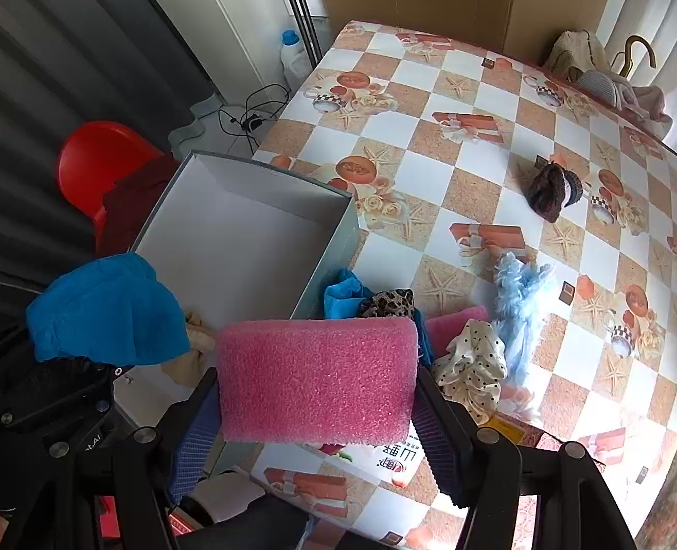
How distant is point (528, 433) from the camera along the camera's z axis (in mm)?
169

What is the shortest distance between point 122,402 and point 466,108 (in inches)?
22.62

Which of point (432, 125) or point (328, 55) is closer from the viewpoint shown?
point (432, 125)

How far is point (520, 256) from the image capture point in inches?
12.92

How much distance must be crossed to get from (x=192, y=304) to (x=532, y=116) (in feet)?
1.817

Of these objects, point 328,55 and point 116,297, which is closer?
point 116,297

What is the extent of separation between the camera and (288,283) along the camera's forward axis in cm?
35.8

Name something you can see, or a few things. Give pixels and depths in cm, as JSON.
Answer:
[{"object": "pink foam block", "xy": [317, 380], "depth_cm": 9.9}, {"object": "dark brown scrunchie", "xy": [553, 190], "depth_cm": 28.9}, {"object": "spotted cream scrunchie", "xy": [471, 365], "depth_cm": 25.4}]

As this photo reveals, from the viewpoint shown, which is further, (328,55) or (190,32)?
(190,32)

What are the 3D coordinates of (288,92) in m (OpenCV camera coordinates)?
(-0.189, -0.735, 1.112)

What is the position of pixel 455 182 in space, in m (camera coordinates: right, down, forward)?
(0.145, -0.115, 0.364)

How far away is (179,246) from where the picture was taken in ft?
1.196

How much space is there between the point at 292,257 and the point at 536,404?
13.01 inches

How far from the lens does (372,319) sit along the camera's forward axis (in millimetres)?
108

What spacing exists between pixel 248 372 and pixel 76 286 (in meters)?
0.091

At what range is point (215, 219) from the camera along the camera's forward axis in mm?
397

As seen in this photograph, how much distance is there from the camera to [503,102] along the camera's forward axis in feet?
1.259

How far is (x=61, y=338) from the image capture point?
97 mm
